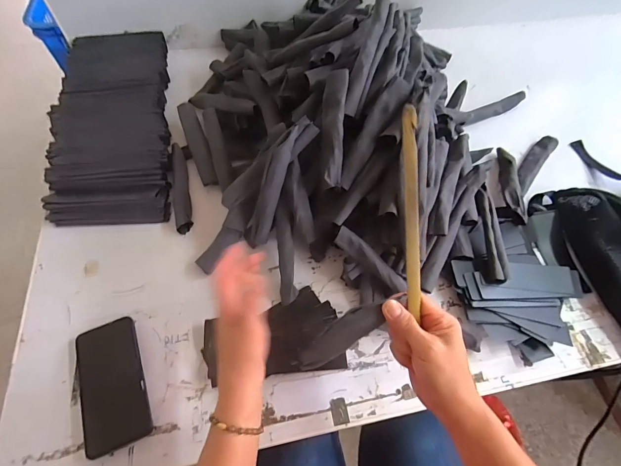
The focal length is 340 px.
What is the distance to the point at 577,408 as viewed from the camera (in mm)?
1198

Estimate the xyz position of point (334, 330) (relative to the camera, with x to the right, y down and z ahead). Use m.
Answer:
(0.027, 0.108, 0.370)

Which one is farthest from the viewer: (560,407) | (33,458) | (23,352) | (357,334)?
(560,407)

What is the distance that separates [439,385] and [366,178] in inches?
11.69

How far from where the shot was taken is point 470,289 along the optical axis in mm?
526

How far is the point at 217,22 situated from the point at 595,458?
173.2cm

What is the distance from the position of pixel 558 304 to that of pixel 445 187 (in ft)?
0.85

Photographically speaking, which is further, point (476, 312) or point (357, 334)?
point (476, 312)

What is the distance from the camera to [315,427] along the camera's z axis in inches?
17.82

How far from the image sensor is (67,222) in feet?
1.87

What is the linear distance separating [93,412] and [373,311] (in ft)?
1.26

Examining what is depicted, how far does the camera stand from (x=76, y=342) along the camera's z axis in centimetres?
47.8

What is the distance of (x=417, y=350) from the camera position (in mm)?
338

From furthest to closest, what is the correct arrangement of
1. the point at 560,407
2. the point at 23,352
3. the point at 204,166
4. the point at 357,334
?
the point at 560,407, the point at 204,166, the point at 23,352, the point at 357,334

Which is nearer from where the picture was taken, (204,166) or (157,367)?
(157,367)

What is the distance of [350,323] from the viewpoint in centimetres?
36.5

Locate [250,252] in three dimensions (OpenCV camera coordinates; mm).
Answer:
(-101, 32, 563)

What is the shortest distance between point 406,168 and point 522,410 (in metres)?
1.25

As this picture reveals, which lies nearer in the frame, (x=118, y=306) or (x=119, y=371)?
(x=119, y=371)

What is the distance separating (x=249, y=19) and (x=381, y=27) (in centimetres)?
43.3

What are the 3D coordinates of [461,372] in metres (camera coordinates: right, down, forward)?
(0.148, 0.137, 0.329)

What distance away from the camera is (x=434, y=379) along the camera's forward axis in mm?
325

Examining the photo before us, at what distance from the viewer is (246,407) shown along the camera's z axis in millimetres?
337
